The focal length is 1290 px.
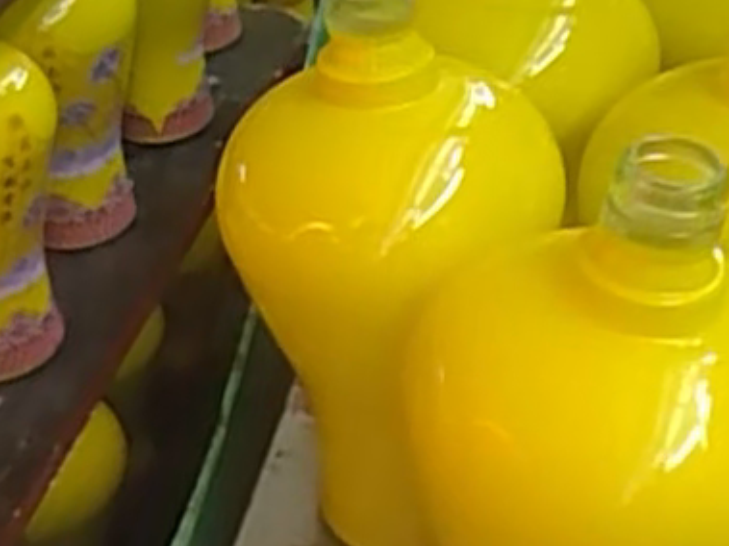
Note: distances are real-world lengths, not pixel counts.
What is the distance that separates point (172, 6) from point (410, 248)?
41.6cm

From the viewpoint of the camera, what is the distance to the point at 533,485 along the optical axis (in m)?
0.316

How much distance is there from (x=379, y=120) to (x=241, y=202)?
6.3 cm

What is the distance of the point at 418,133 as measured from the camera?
0.381 metres

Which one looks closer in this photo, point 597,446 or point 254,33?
point 597,446

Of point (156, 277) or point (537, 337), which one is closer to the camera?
point (537, 337)

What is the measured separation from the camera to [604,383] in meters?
0.307

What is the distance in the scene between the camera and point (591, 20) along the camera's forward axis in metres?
0.484

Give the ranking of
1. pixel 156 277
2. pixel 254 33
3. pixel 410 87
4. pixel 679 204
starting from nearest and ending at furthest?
pixel 679 204 → pixel 410 87 → pixel 156 277 → pixel 254 33

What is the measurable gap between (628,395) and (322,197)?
12.0 cm

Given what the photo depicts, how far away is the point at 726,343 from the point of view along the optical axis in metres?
0.314

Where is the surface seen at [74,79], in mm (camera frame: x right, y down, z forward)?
(-150, -100, 653)

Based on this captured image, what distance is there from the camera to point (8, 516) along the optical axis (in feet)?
1.905

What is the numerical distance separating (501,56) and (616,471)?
199mm

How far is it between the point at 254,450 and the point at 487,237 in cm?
19.2

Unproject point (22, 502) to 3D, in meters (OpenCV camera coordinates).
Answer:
(-0.159, 0.107, 0.589)

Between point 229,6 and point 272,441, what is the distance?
449 mm

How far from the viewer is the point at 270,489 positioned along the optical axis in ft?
1.645

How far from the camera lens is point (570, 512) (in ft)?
1.031

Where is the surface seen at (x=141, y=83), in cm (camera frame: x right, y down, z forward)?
(-13.7, -11.7, 78.4)

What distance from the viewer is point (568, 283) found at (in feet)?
1.043

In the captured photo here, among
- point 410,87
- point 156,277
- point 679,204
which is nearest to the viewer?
point 679,204

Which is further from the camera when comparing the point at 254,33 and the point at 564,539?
the point at 254,33
